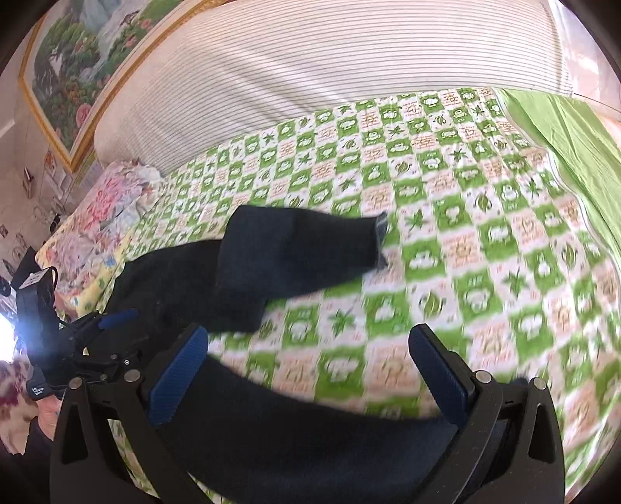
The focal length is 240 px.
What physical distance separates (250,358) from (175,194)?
19.40 inches

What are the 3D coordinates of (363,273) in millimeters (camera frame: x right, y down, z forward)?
(50, 15, 213)

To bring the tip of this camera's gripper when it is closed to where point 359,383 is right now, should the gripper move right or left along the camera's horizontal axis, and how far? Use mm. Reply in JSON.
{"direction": "right", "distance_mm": 37}

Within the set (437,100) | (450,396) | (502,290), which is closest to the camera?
(450,396)

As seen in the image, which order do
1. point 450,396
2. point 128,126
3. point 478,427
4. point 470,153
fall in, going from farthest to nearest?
point 128,126 > point 470,153 > point 450,396 > point 478,427

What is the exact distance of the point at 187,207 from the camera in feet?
1.60

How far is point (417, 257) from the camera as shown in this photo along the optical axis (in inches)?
8.21

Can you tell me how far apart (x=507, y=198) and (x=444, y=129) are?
16.5 cm

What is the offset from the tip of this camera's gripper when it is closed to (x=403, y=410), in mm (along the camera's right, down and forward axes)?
(66, 72, 4)

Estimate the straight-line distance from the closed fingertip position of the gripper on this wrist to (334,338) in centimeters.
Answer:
7.7

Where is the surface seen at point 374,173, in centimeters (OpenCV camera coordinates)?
(8.9, -11.1, 30.0)

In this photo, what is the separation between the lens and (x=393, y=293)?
19.9 cm

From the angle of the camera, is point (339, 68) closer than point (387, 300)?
No

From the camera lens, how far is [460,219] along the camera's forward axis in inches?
8.13

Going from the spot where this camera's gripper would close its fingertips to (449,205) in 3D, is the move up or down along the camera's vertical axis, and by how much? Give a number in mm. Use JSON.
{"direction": "up", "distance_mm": 91}

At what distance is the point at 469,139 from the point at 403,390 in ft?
1.09

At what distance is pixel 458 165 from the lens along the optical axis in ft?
0.80

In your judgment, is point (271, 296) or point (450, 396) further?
point (271, 296)

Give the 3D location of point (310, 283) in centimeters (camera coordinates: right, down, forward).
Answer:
(0.2, 2.8, 23.6)

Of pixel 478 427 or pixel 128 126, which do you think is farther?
pixel 128 126

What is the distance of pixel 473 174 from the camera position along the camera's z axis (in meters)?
0.23

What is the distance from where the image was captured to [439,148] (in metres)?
0.27

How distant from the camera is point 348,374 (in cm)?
16.9

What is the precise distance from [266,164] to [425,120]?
0.30m

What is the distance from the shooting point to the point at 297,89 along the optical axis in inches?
15.60

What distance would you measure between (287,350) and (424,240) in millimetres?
169

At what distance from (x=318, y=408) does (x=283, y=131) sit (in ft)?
1.51
